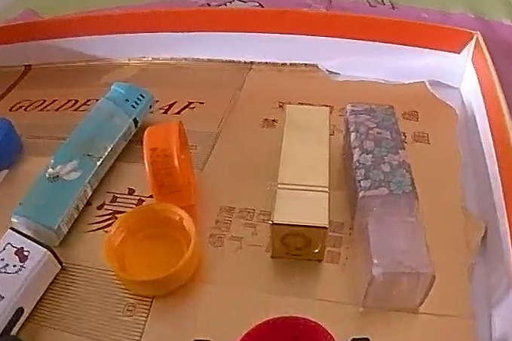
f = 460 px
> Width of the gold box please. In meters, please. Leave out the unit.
0.017
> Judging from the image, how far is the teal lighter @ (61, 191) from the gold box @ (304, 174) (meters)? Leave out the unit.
0.089
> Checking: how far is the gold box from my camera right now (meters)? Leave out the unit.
0.152
